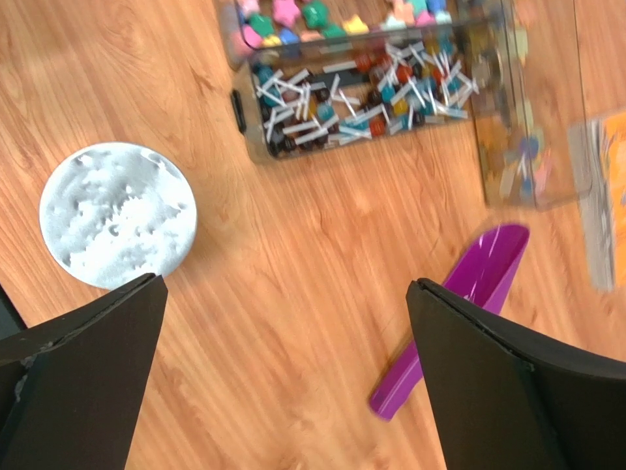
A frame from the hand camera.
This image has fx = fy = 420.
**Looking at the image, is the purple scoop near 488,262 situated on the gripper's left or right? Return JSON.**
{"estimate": "right"}

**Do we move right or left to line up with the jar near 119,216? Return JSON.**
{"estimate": "left"}

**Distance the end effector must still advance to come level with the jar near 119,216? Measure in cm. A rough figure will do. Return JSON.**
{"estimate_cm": 7}

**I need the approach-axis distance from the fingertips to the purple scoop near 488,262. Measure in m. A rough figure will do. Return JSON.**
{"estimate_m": 0.17}

